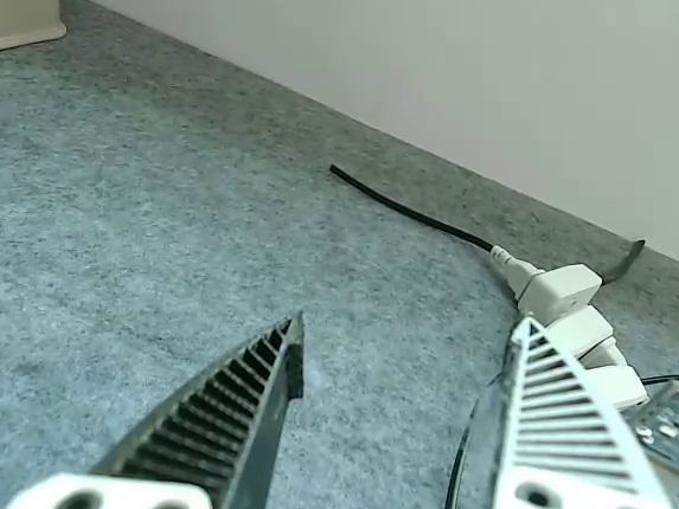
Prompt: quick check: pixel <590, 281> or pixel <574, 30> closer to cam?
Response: Pixel <590, 281>

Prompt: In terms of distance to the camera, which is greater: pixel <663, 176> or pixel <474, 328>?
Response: Pixel <663, 176>

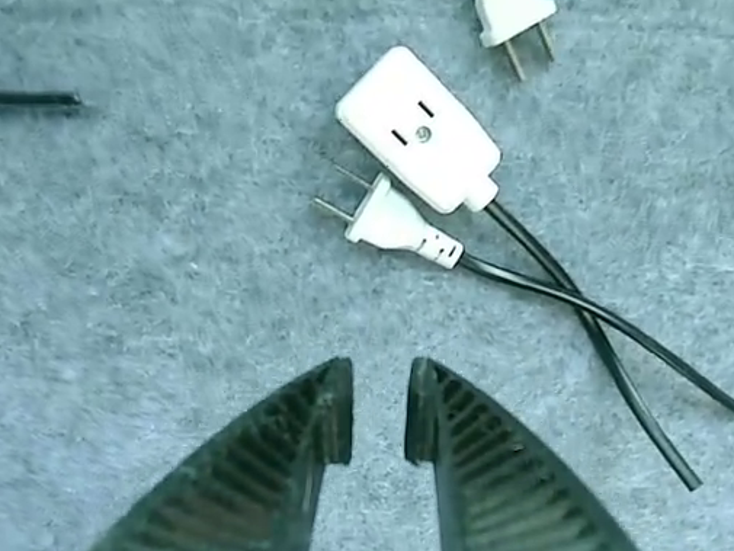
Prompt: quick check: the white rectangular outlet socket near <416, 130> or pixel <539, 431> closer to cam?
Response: The white rectangular outlet socket near <416, 130>

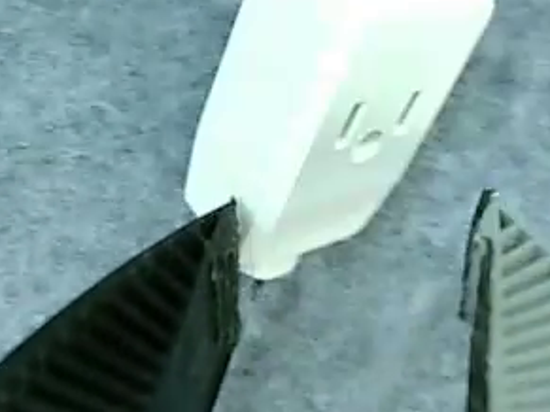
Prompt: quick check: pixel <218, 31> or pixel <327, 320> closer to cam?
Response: Pixel <218, 31>

